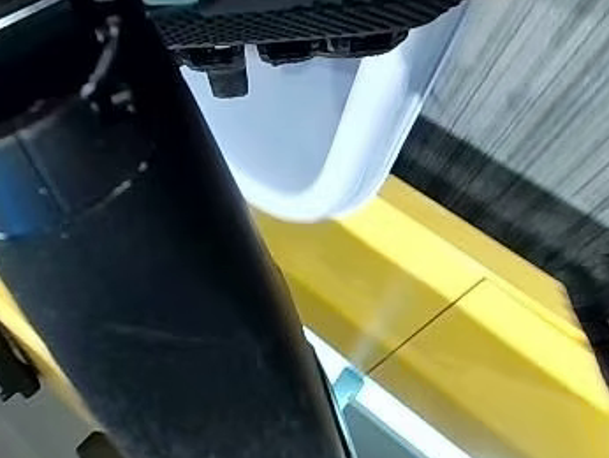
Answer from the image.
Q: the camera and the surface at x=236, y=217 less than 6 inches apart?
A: Yes.
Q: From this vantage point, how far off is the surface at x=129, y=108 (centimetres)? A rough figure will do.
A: 5 centimetres.
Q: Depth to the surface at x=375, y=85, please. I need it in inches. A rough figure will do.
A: 8 inches.
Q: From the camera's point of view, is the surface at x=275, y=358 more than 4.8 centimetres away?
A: Yes.
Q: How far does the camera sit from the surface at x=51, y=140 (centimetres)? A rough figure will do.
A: 5 centimetres.
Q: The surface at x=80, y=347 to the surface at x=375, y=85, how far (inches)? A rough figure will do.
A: 7 inches.
